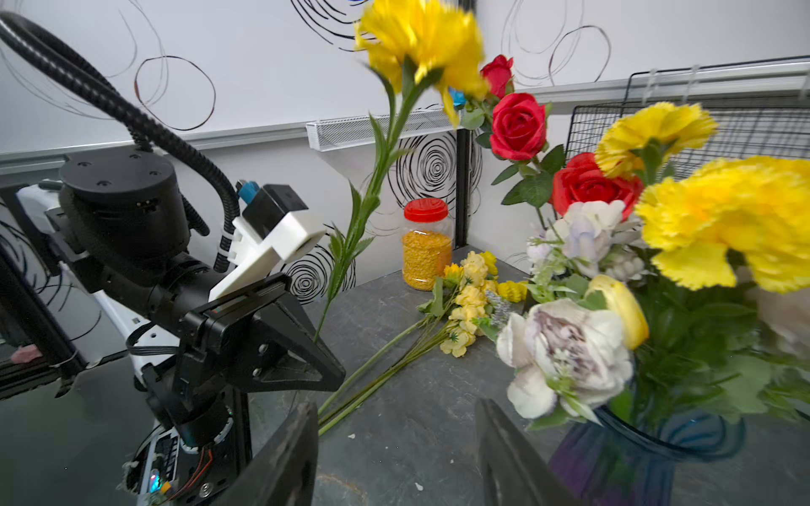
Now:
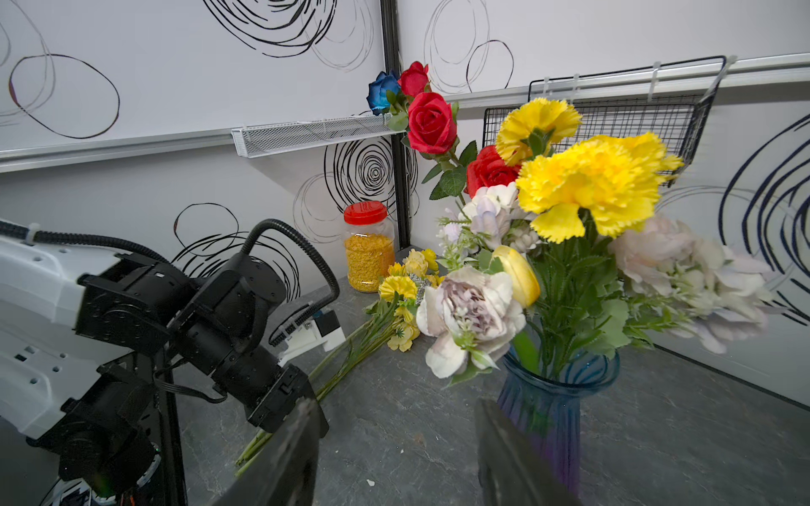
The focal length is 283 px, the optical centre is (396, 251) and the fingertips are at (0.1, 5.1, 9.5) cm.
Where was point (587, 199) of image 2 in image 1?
[744, 242]
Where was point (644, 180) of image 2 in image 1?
out of view
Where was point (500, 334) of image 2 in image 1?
[605, 385]
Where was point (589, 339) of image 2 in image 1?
[706, 397]
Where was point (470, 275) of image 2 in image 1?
[566, 309]
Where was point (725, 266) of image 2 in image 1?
out of view
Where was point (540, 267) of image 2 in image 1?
[644, 301]
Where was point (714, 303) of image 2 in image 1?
out of view
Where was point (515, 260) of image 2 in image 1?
[621, 295]
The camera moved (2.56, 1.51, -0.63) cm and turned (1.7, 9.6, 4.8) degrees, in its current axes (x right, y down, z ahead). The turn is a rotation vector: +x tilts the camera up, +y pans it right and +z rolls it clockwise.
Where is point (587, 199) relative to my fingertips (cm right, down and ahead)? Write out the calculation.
Match in image 1: (744, 242)
Lens distortion: small
Corrected for the turn = (744, 242) rotated by (-1.7, -9.6, -4.8) degrees = (643, 229)
Shift in x = 643 - 587 = 56 px
Pixels from centre = 643 - 396 = 247 px
Depth = (focal length * move right - pixels from centre * move ahead) / shift = (283 * 2.56 - 247 * (-0.63)) / 56 = (724.48 - (-155.61)) / 56 = 880.09 / 56 = 15.7 cm
Right of the camera ≈ 10.6 cm
Down from the camera ≈ -2.7 cm
Offset = (right, down, depth) - fingertips = (10.6, -2.7, 15.7) - (0.1, 5.1, 9.5) = (10.5, -7.8, 6.2) cm
Between the fingers? no
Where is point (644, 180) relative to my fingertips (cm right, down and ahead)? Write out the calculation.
Match in image 1: out of view, so can't triangulate
Depth by eye ≈ 14.7 cm
Right of the camera ≈ 12.9 cm
Down from the camera ≈ -3.4 cm
Offset = (right, down, depth) - fingertips = (12.9, -3.4, 14.7) - (0.1, 5.1, 9.5) = (12.8, -8.5, 5.2) cm
Between the fingers? no
